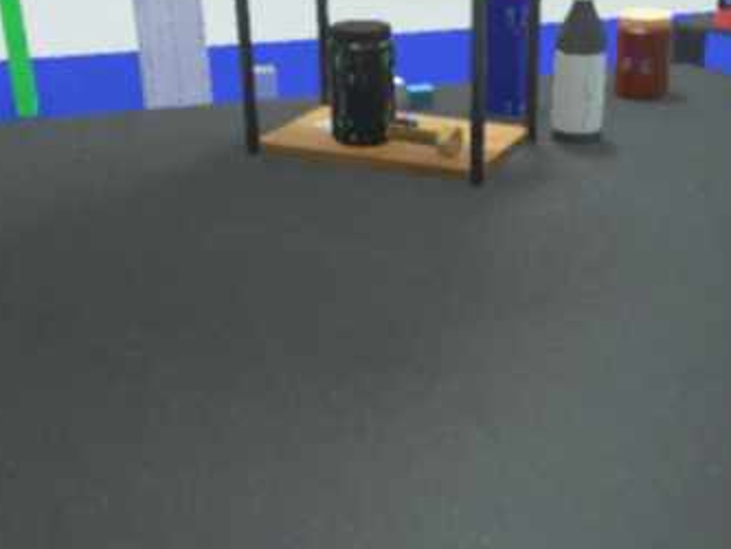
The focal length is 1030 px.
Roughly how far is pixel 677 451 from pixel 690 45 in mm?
2131

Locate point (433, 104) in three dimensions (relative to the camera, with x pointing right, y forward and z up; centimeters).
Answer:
(9.6, 144.9, 23.8)

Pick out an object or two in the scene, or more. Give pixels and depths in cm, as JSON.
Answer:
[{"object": "bottle", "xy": [580, 71], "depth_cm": 123.9}, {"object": "bolt", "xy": [431, 139], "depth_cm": 119.0}, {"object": "jar", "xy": [361, 82], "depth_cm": 119.7}]

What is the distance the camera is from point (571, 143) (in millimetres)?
1278

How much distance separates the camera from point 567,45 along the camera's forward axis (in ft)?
4.05

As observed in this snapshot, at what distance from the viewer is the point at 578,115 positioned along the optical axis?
126.1 centimetres

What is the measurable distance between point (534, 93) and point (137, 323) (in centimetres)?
62.7

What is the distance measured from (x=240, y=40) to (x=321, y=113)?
0.20 m

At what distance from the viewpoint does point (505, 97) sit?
4.593 feet

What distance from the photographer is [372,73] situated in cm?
119.4

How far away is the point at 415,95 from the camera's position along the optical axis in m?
1.44

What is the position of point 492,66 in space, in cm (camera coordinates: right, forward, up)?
(17.2, 139.4, 28.1)

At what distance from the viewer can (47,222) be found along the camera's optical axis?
107.8 centimetres

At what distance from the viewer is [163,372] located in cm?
78.4
